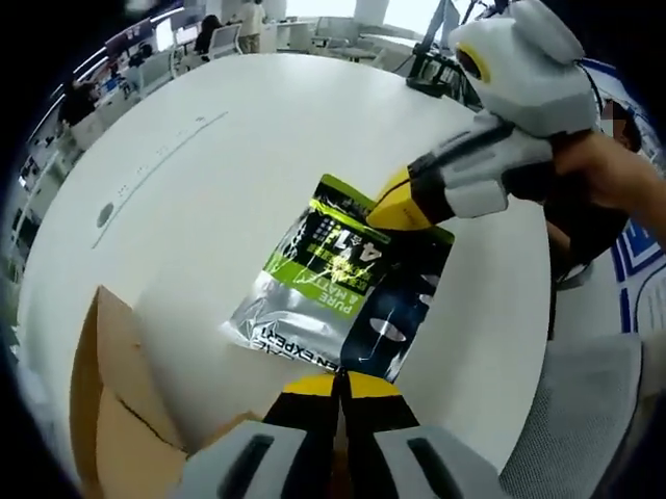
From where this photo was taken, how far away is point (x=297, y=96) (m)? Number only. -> 0.278
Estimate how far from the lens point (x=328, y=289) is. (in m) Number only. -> 0.150
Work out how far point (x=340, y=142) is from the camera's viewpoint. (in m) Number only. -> 0.233
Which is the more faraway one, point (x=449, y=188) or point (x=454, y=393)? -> point (x=454, y=393)
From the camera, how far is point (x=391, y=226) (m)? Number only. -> 0.144
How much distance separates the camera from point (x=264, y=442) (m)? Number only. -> 0.046
